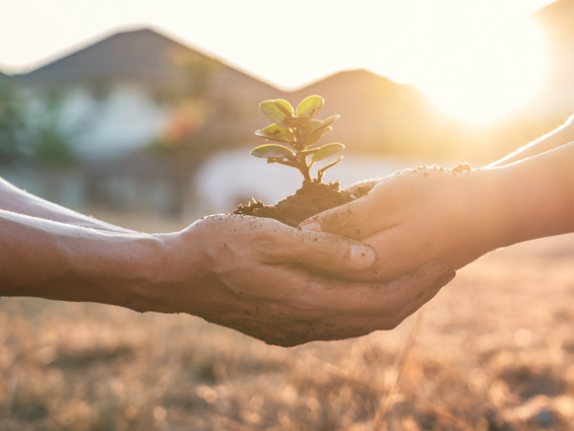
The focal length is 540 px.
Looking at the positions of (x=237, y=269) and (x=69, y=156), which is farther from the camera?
(x=69, y=156)

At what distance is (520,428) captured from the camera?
205cm

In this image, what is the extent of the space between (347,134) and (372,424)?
40.8ft

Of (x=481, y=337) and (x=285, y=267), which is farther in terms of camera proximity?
(x=481, y=337)

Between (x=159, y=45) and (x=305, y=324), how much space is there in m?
27.4

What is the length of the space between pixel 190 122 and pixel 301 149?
1838 centimetres

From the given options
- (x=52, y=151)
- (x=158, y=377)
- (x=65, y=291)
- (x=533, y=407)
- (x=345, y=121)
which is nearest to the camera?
(x=65, y=291)

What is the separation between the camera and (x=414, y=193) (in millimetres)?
1376

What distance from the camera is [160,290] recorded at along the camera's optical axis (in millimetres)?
1365

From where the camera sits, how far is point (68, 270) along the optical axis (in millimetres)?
1248

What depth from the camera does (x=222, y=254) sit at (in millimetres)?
1335

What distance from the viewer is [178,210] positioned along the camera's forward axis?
17272mm

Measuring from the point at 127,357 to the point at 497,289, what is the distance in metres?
3.86

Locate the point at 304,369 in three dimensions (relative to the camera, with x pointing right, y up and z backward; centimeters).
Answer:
(9, -77, -275)

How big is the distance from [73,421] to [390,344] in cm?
182

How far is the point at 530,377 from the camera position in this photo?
8.94 ft

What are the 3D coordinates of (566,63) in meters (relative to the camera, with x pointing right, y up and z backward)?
(7.48, 4.06, -14.02)

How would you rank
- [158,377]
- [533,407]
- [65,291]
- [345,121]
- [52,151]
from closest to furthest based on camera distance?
[65,291]
[533,407]
[158,377]
[345,121]
[52,151]

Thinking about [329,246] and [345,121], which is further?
[345,121]

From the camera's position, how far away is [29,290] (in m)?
1.26

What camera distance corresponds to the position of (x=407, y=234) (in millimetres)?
1369

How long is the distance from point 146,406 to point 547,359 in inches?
80.4

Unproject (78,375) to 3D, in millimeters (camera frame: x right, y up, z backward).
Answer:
(-1113, -855, -3003)
